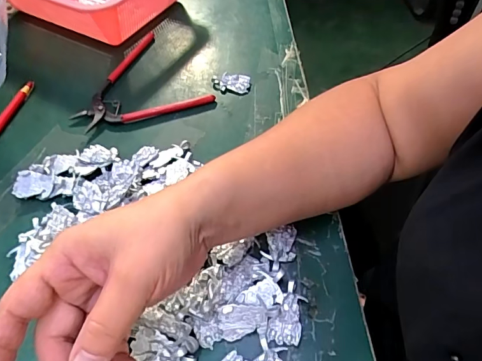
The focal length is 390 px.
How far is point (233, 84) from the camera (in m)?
0.443
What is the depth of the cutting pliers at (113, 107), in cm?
46.1
